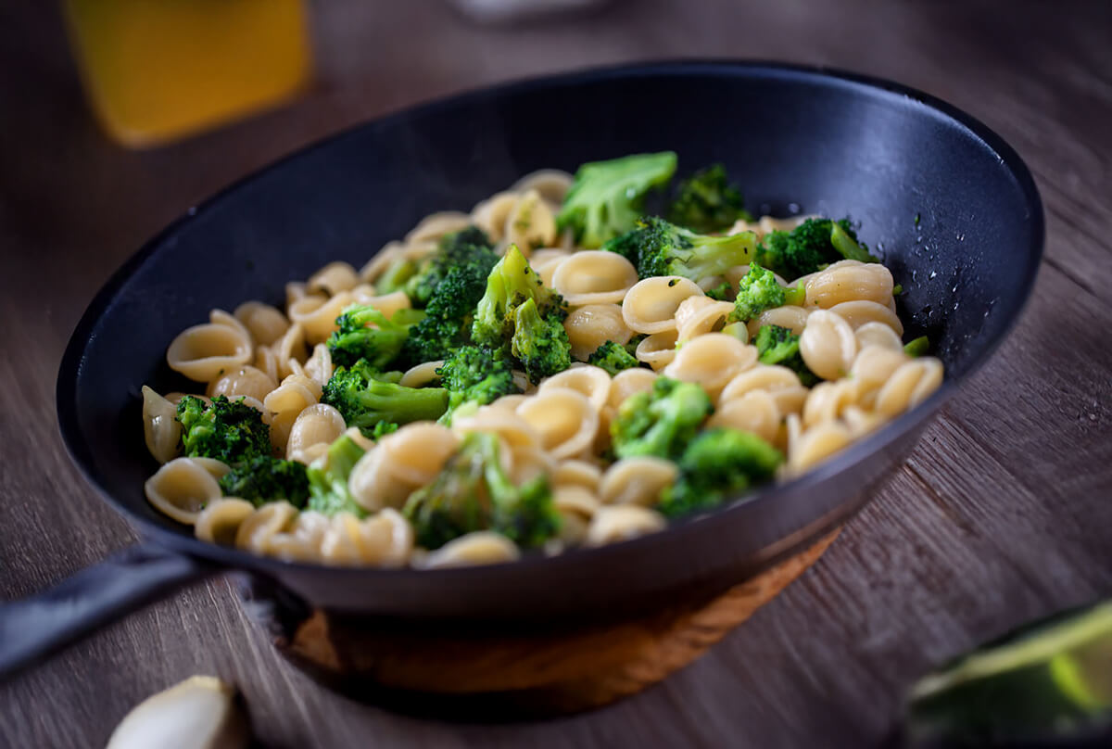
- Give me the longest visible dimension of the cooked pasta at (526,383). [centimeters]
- 20.8 centimeters
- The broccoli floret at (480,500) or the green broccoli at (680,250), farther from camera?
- The green broccoli
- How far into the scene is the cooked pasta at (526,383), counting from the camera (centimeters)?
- 39.8 centimeters
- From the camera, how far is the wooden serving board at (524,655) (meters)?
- 0.349 meters
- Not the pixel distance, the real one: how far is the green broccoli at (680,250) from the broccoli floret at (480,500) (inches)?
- 4.6 inches
